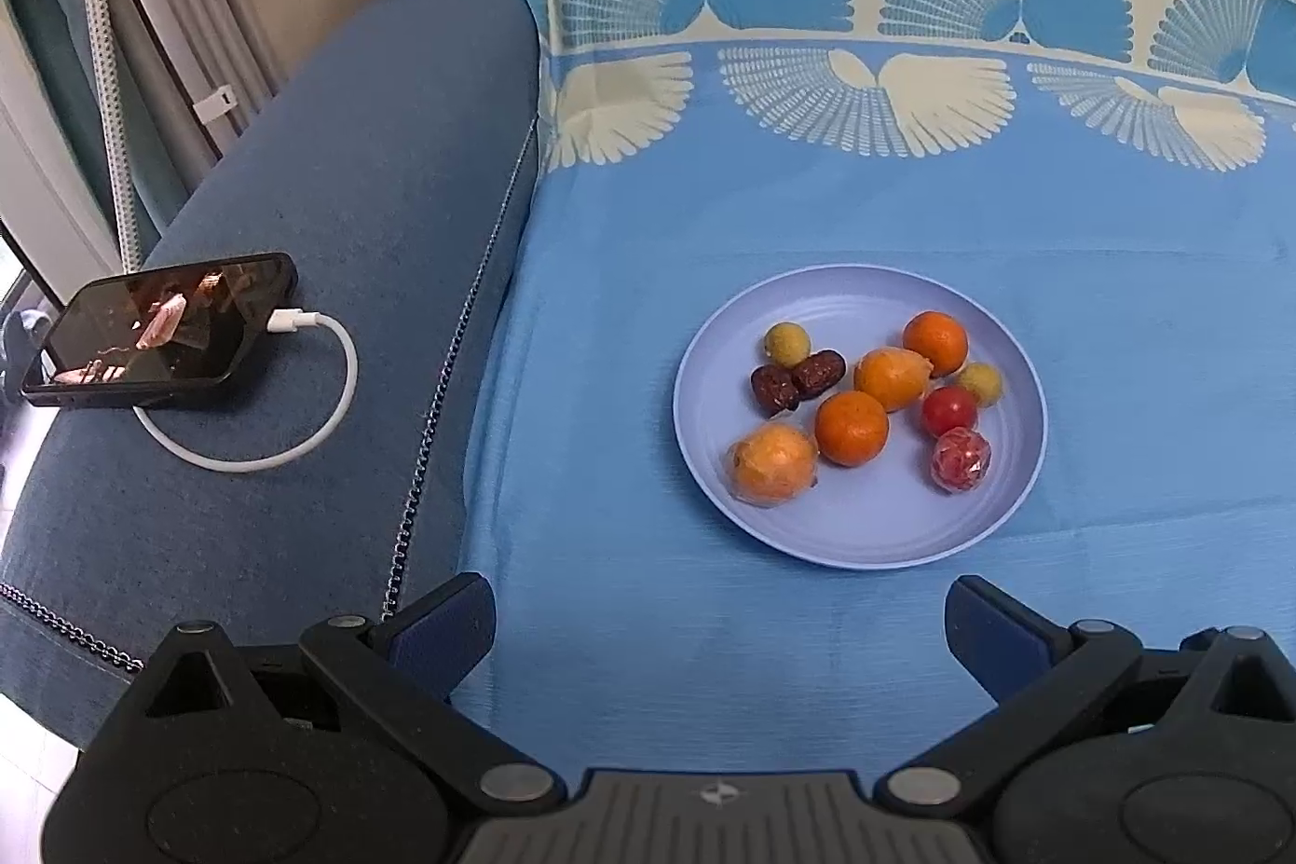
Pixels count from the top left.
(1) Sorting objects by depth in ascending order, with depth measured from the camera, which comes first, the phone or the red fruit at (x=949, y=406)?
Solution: the phone
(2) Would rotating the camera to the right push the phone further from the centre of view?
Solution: yes
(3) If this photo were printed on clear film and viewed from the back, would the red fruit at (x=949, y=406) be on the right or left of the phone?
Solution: left
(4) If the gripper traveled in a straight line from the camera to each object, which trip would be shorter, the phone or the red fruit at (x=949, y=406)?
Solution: the phone
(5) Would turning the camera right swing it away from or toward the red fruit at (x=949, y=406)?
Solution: toward
